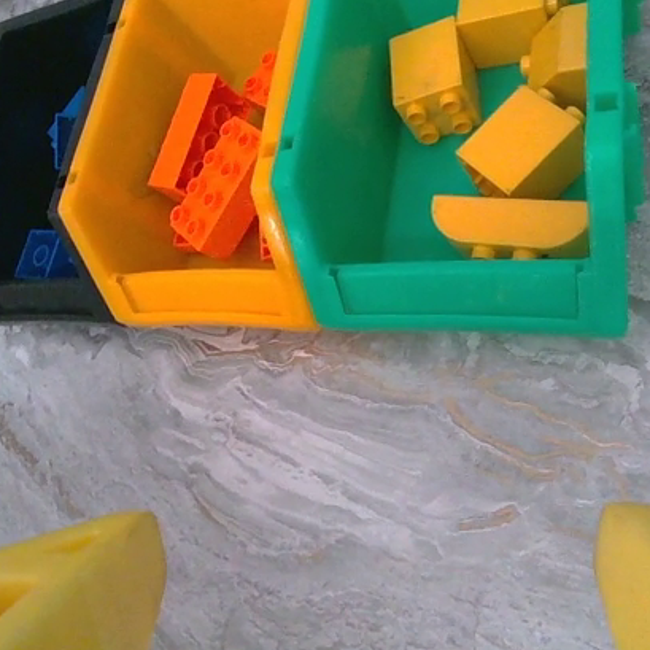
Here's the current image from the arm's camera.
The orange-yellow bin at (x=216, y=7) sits 31.1 cm from the gripper's fingertips.
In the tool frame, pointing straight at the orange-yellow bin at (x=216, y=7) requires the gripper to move up.
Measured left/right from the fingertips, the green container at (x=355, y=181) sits 0.8 cm to the left.
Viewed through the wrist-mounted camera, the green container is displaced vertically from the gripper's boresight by 0.6 cm up.
